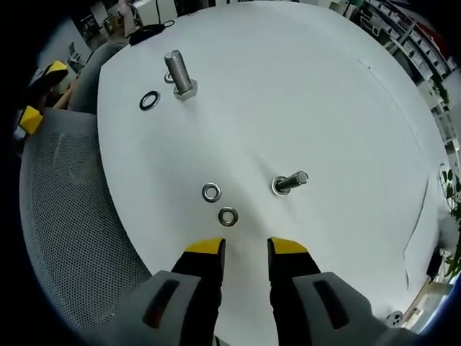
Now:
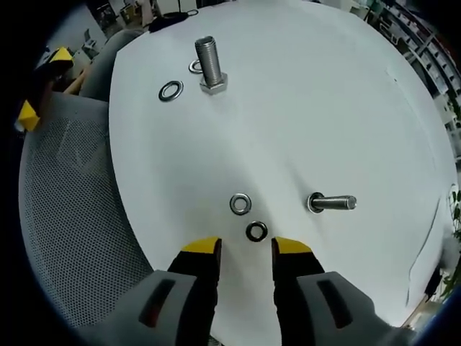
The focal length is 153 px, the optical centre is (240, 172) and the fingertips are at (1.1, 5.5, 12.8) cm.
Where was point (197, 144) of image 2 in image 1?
[173, 145]
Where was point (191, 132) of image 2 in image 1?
[167, 135]
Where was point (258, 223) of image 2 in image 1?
[229, 209]
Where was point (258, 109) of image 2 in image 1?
[224, 109]
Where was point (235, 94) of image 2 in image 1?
[206, 97]
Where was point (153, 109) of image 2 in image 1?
[135, 117]
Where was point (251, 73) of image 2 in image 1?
[218, 78]
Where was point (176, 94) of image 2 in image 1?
[154, 102]
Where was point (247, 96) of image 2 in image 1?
[214, 98]
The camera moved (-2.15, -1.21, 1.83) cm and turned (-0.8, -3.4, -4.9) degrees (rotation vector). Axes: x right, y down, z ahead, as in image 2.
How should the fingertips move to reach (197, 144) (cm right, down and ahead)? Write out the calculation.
Match in image 1: (173, 145)
Lens distortion: too large to triangulate
Depth by eye ≈ 14.7 cm
Right of the camera ≈ -4.3 cm
Down from the camera ≈ -2.8 cm
Offset = (right, down, depth) - fingertips = (-4.3, -2.8, 14.7) - (1.1, 5.5, 12.8) = (-5.4, -8.3, 1.9) cm
Would closing now pinch that exact spot? no
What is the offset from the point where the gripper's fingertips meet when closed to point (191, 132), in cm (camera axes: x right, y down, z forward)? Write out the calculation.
Match in image 1: (167, 135)
Lens distortion: too large to triangulate
Depth by eye ≈ 15.0 cm
Right of the camera ≈ -5.1 cm
Down from the camera ≈ -4.2 cm
Offset = (right, down, depth) - fingertips = (-5.1, -4.2, 15.0) - (1.1, 5.5, 12.8) = (-6.2, -9.7, 2.2) cm
Would closing now pinch that exact spot? no
